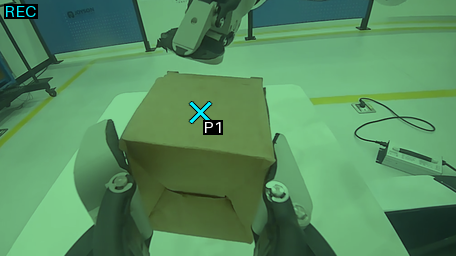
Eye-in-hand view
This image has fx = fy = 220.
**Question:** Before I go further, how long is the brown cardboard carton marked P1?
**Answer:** 10.8 centimeters

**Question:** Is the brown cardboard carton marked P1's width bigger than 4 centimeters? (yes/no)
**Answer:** yes

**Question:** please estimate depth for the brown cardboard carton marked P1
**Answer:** 12.6 centimeters

